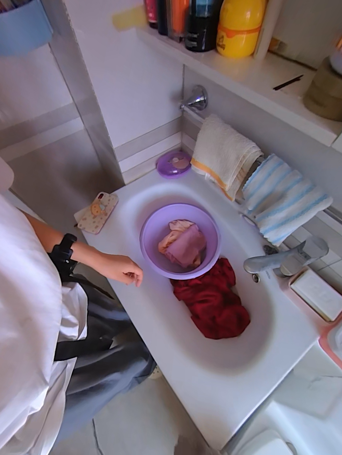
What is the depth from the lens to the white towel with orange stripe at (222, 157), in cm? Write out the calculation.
Opposite edges: (196, 139), (247, 174)
Actual size across the line of sight ≈ 15.3 cm
Size in pixels = sqrt((247 - 196)^2 + (174 - 139)^2) = 62 px
Focal length ≈ 200 px
Distance from the camera = focal length * actual size / size in pixels = 200 * 15.3 / 62 = 49.4 cm
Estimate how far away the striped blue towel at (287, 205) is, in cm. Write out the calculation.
Opposite edges: (257, 167), (309, 220)
Actual size across the line of sight ≈ 15.3 cm
Size in pixels = sqrt((309 - 257)^2 + (220 - 167)^2) = 74 px
Distance from the camera = focal length * actual size / size in pixels = 200 * 15.3 / 74 = 41.4 cm
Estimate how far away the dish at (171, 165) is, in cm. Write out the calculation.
Opposite edges: (156, 164), (190, 164)
Actual size across the line of sight ≈ 12.7 cm
Size in pixels = 190 - 156 = 34 px
Distance from the camera = focal length * actual size / size in pixels = 200 * 12.7 / 34 = 74.7 cm
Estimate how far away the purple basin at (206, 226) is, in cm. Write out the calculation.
Opposite edges: (139, 241), (220, 241)
Actual size across the line of sight ≈ 27.1 cm
Size in pixels = 220 - 139 = 81 px
Distance from the camera = focal length * actual size / size in pixels = 200 * 27.1 / 81 = 66.9 cm
